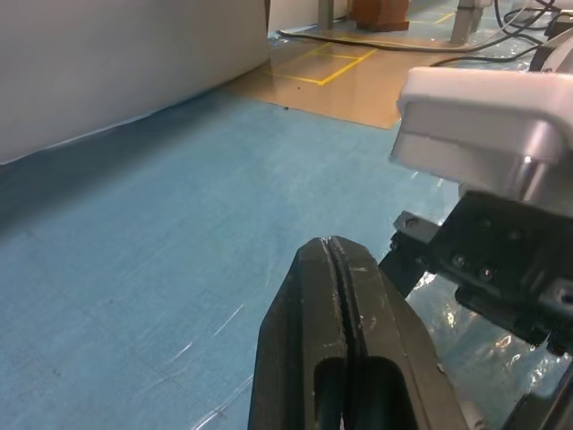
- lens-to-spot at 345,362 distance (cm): 6.1
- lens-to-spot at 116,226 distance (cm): 31.0
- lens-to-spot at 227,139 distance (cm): 42.4
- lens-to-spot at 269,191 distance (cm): 33.3
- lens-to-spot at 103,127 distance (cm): 48.9
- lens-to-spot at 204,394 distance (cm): 18.9
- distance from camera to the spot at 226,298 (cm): 23.8
